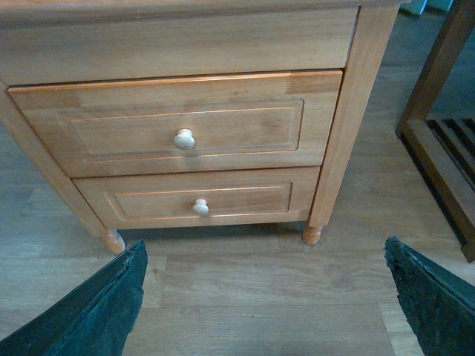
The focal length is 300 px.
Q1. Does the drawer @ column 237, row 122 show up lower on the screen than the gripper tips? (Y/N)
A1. N.

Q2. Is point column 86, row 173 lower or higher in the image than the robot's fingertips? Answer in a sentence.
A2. In the image, point column 86, row 173 appears higher than the robot's fingertips.

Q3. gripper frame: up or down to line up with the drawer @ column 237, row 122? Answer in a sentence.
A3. To aim directly at the drawer @ column 237, row 122, the end effector must shift, in its own frame, down.

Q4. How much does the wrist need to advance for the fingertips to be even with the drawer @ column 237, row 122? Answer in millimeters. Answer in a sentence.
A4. Ignoring sideways offset, the drawer @ column 237, row 122 is ahead of the fingertips along the gripper's pointing direction by 274 mm.

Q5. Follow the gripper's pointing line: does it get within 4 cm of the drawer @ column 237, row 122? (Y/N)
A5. N

